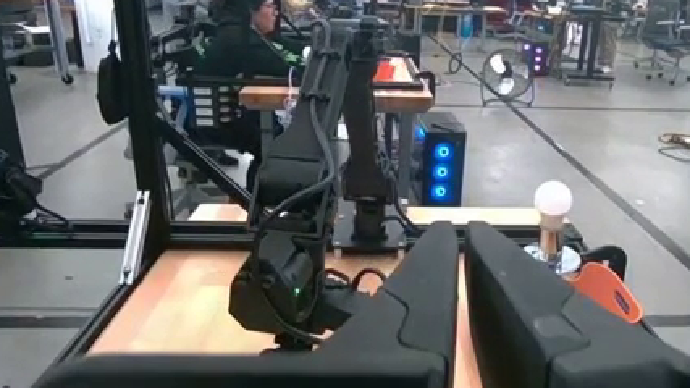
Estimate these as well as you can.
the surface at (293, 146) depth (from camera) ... 53 cm
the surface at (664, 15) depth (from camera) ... 492 cm
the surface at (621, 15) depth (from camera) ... 499 cm
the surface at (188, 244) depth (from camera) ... 93 cm
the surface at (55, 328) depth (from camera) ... 217 cm
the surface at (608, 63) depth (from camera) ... 542 cm
